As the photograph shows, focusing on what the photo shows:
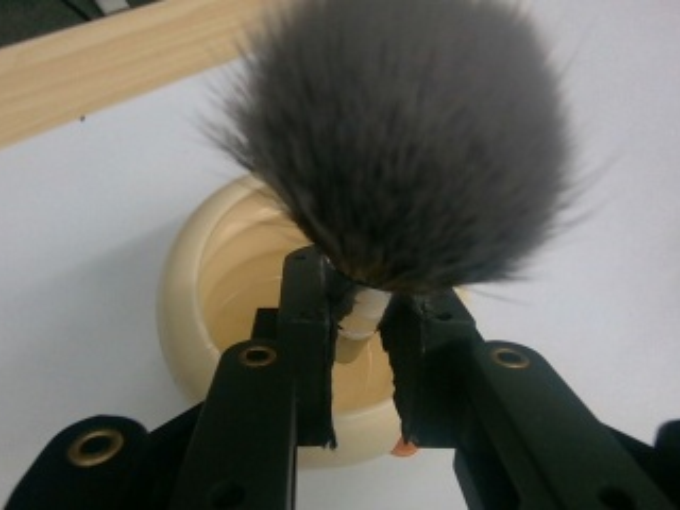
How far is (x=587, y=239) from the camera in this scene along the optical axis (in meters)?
0.301

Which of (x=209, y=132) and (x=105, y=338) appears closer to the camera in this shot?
(x=105, y=338)

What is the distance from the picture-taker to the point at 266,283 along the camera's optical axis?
23.2 centimetres

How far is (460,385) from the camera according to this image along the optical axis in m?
0.075

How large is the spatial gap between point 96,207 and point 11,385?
0.096m

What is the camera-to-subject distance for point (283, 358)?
7.1 cm

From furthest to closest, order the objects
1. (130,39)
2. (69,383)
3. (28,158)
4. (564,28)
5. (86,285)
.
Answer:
(564,28)
(130,39)
(28,158)
(86,285)
(69,383)

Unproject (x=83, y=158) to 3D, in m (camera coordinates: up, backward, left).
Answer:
(0.054, -0.250, 0.144)

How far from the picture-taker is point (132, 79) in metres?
0.308

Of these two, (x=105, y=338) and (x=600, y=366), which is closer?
(x=105, y=338)

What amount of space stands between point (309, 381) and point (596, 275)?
26.5 cm

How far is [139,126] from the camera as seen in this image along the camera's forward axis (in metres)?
0.267

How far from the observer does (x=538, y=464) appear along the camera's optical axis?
5.3cm

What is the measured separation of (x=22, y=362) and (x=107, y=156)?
119 mm

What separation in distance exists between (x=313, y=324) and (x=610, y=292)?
0.875ft

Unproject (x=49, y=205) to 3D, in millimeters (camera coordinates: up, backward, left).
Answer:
(26, -235, 154)

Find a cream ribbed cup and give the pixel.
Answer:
(209,283)

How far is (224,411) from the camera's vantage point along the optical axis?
60 millimetres
